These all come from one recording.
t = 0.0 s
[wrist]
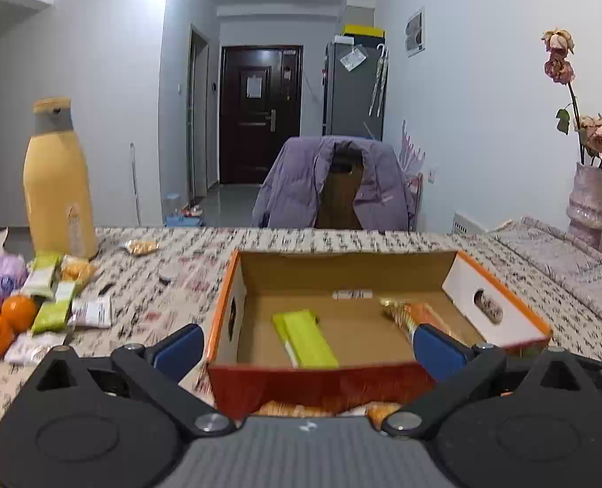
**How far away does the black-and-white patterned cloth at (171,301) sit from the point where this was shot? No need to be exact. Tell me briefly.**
Estimated at 44 cm.

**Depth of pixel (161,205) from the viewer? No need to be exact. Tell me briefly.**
Maybe 270 cm.

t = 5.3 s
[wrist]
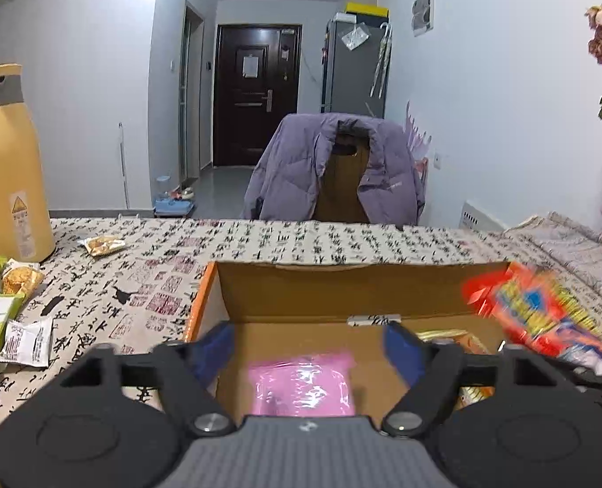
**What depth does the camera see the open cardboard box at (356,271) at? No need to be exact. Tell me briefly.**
Estimated at 31 cm.

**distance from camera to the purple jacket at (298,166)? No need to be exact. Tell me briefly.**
Close to 108 cm.

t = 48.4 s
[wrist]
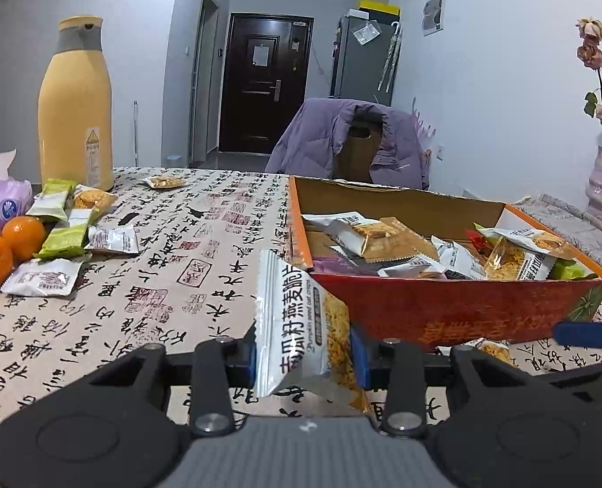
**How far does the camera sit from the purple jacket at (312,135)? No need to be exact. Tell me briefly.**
Maybe 117 cm.

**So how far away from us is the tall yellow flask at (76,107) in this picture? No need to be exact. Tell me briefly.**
Roughly 39 cm from the viewpoint.

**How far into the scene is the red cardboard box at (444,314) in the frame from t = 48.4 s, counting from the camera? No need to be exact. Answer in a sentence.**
The depth is 21 cm.

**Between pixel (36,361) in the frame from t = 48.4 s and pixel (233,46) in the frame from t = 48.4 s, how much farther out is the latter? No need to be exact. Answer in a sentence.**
I'd say 383 cm.

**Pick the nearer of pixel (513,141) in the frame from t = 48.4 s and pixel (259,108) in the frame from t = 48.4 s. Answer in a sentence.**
I'd say pixel (513,141) in the frame from t = 48.4 s.

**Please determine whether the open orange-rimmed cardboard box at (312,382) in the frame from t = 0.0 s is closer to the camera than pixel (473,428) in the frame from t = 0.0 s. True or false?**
false

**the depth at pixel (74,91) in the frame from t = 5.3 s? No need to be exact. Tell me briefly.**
Around 206 cm.

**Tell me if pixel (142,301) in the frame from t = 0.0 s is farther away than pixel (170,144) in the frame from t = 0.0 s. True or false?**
false

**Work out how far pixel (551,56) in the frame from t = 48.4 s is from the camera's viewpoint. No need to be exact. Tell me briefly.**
Roughly 83 cm.

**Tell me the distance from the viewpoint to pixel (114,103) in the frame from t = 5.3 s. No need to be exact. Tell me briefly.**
Looks like 217 cm.

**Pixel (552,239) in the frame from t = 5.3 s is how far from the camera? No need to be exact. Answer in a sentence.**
It's about 58 cm away.

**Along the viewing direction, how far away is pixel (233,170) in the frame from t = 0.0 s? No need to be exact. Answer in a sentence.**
It's roughly 473 cm from the lens.

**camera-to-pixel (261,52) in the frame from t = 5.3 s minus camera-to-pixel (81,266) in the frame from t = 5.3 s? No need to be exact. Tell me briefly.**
Around 359 cm, I think.

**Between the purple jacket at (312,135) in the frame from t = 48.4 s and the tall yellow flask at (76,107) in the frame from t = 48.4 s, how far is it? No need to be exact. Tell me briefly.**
About 89 cm, straight-line.

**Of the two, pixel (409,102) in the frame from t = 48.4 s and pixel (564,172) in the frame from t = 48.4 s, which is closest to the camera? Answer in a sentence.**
The nearer one is pixel (564,172) in the frame from t = 48.4 s.

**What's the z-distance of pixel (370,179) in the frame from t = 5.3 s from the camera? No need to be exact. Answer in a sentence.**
That's 110 cm.

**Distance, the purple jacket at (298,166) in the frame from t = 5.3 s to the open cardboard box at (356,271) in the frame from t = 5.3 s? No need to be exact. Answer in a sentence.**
The distance is about 82 cm.

